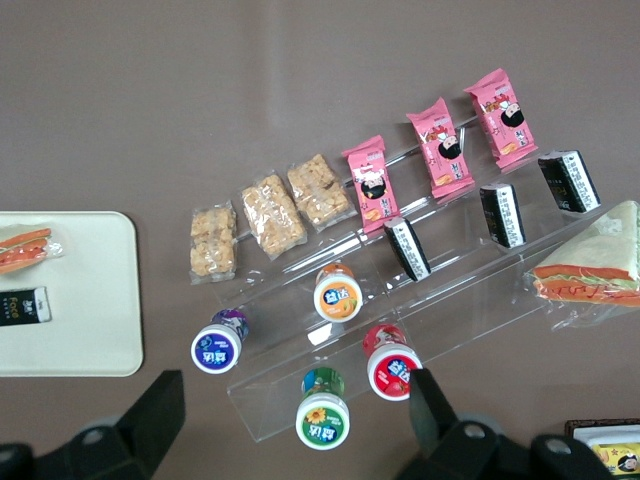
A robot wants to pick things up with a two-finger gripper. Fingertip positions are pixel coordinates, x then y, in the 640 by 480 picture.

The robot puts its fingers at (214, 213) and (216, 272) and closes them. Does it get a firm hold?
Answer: No

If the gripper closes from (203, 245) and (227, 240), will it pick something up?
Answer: No

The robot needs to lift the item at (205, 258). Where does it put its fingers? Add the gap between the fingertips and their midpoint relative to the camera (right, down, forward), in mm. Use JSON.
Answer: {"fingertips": [[186, 244], [243, 241]], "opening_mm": 86, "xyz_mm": [-162, 3, 573]}

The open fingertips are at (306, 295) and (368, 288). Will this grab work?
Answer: Yes

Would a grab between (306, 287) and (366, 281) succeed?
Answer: Yes

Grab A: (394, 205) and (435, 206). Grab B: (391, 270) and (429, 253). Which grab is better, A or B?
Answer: B

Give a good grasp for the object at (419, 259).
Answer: [[386, 255], [423, 238]]

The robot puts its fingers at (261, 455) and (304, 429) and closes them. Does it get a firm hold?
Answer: No

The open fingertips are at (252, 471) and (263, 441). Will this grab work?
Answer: No

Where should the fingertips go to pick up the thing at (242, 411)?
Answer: [[250, 440], [262, 410]]

